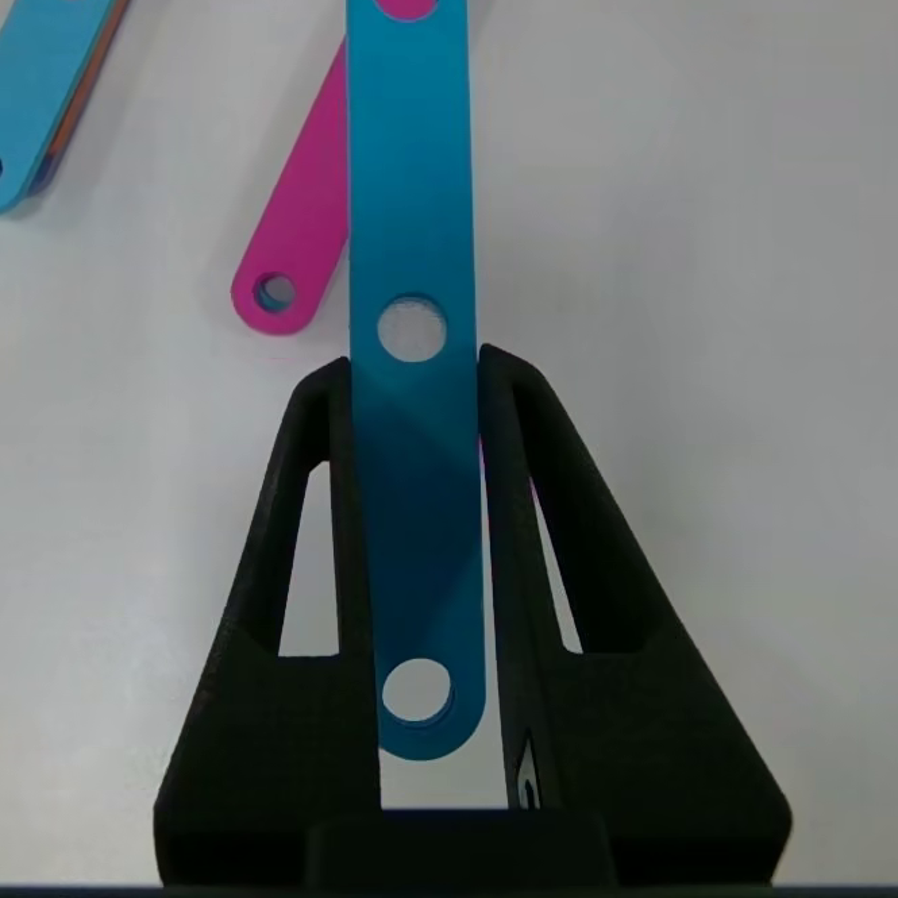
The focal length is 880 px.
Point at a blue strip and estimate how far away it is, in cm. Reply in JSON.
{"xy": [409, 128], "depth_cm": 13.1}
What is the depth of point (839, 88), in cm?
22.0
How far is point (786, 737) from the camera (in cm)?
19.6
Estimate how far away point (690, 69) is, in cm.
21.7
